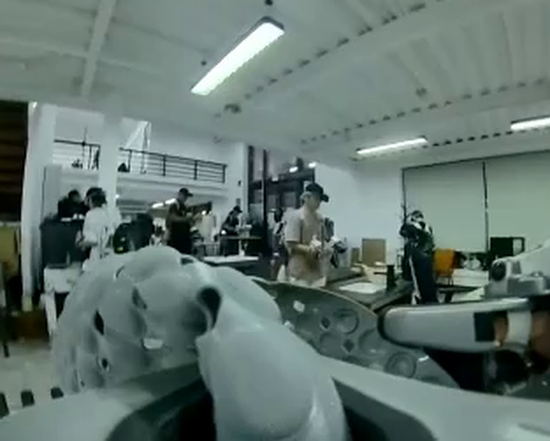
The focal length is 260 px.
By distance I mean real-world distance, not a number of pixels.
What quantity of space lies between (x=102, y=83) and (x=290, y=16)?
2.32 metres

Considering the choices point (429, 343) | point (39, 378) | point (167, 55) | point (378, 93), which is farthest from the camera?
point (378, 93)

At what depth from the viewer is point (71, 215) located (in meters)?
2.77

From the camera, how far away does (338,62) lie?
229.5cm

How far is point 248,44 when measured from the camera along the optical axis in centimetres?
181.9

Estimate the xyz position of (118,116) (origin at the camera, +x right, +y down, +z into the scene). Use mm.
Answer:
(-1920, -1296, 2867)

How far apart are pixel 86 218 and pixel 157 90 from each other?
1874 millimetres

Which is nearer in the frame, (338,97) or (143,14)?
(143,14)

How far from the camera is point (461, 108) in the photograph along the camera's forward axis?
311.9 centimetres

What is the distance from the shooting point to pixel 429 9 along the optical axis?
63.05 inches

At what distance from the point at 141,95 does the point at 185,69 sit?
0.89m

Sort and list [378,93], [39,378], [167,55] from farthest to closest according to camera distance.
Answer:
[378,93] → [167,55] → [39,378]

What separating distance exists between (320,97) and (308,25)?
1372 mm

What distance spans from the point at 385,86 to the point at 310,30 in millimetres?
1395

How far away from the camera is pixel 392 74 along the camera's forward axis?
268.4 centimetres

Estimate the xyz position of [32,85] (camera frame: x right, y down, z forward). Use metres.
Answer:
(-2.701, -1.547, 2.135)

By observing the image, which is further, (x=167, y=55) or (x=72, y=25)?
(x=167, y=55)

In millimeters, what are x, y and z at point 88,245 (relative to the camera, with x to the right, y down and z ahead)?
(-1627, 212, 2019)

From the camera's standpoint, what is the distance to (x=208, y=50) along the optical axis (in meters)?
2.31

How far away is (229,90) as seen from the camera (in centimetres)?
312.6

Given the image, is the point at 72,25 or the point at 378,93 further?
the point at 378,93

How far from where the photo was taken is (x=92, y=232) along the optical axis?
6.638 feet

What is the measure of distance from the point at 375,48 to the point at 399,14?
353mm
